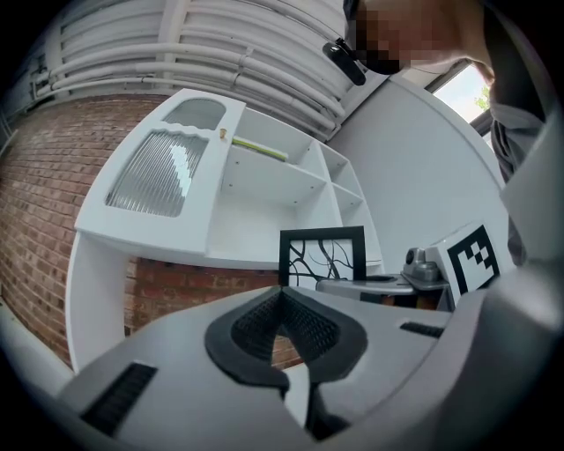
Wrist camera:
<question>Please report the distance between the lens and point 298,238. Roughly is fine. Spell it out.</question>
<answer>one hundred seventy-nine millimetres</answer>
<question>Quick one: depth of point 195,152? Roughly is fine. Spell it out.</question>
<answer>two hundred seventy-six millimetres</answer>
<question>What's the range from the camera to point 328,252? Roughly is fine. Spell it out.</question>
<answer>one hundred sixty-one millimetres</answer>
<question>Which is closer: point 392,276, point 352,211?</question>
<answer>point 392,276</answer>
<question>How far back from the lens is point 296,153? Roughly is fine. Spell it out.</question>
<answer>seven hundred twenty-seven millimetres</answer>
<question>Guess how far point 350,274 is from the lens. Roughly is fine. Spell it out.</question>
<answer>one hundred forty-four millimetres</answer>
